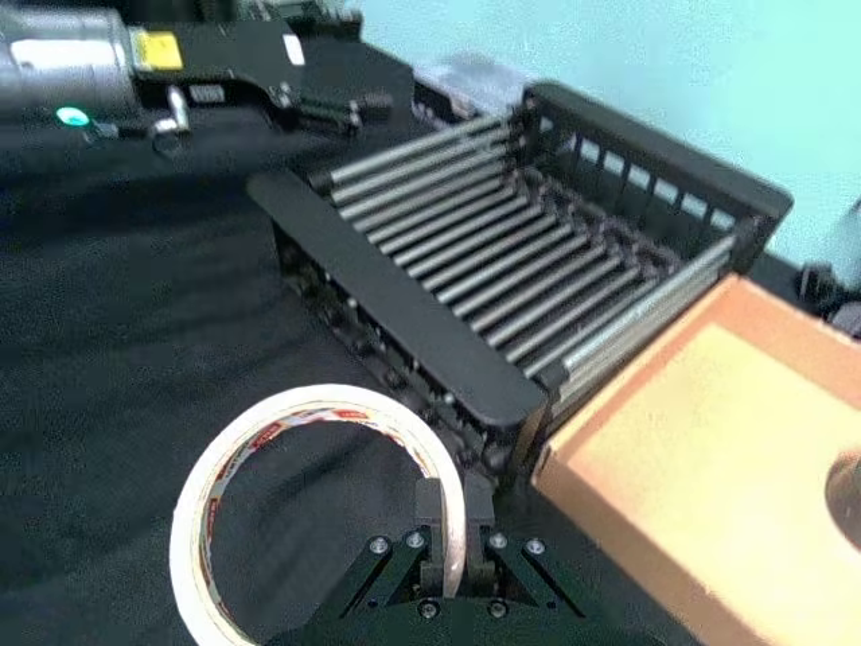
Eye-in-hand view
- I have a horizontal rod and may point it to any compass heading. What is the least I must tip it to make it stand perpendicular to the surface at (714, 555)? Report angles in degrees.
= 88
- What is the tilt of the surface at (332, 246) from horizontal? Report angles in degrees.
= 4
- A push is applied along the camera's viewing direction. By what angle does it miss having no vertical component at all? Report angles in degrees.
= 45
